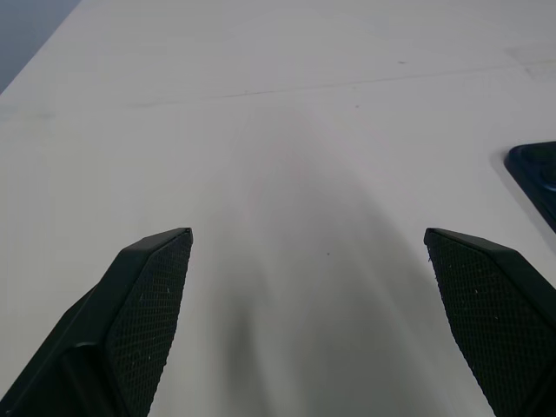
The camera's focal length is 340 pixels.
- I'd like the distance from the camera to the phone located at [539, 174]. I need it in centimeters.
- Roughly 18.5 cm.
- I'd like the distance from the camera to the spot at pixel [328, 320]. I need it in centimeters.
- Roughly 13.9 cm.
- I'd like the distance from the camera to the spot at pixel [260, 354]. I need it in centimeters.
- Roughly 13.3 cm.
- I'd like the distance from the camera to the spot at pixel [368, 106]. I need it in centimeters.
- Roughly 24.0 cm.
- I'd like the distance from the camera to the spot at pixel [234, 321]. I need it in centimeters.
- Roughly 14.2 cm.
